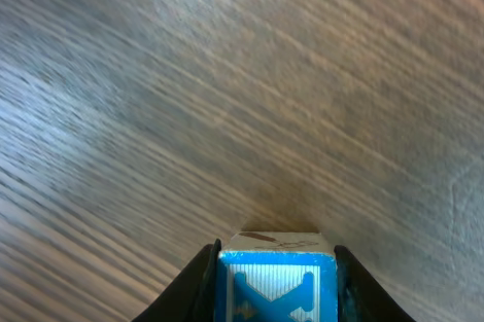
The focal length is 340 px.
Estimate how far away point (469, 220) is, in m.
0.10
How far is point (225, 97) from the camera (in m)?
0.10
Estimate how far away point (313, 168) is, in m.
0.10
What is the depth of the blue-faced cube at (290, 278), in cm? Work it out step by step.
Actual size ≈ 2.8 cm
Opposite edges: (217, 278), (336, 278)
Size in the image = 336 − 217 = 119 px
Depth = focal length × actual size / size in the image = 340 × 2.8 / 119 = 8.0 cm
